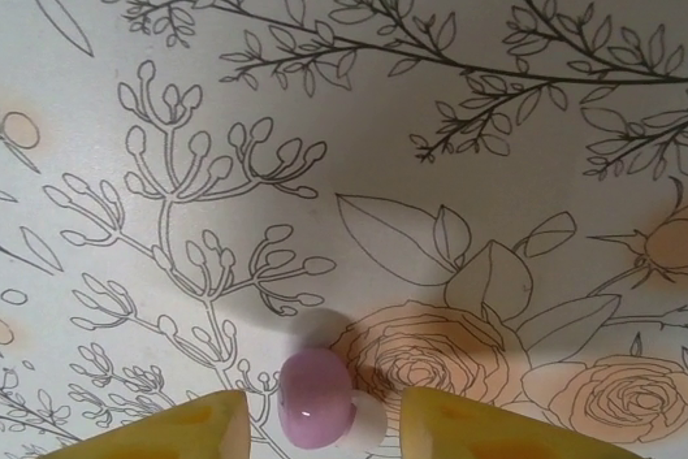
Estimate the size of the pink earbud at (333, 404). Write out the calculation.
Physical size ≈ 1.8 cm
Endpoints: (333, 354), (333, 444)
Apparent size = 444 - 354 = 90 px
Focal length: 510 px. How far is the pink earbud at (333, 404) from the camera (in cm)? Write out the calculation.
Depth = focal length · physical size / apparent size = 510 · 1.8 / 90 = 10.2 cm
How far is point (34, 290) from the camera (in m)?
0.11
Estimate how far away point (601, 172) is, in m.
0.08
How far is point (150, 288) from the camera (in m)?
0.10
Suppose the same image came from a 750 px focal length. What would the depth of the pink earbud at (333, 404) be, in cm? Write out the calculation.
Depth = focal length · physical size / apparent size = 750 · 1.8 / 90 = 15.0 cm
